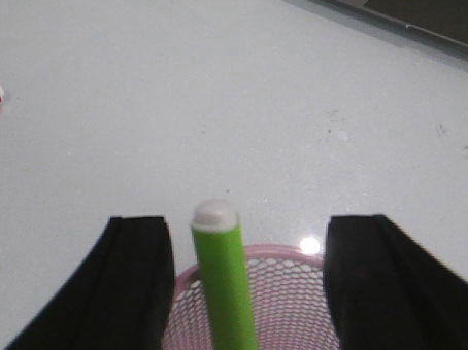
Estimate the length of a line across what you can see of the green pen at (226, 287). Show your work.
Actual size: about 1.3 cm
Edges: (205, 292), (248, 284)
Size in pixels = sqrt((248 - 205)^2 + (292 - 284)^2) = 44 px
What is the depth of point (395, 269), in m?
0.092
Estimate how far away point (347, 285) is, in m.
0.089
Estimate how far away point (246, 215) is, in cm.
30.1
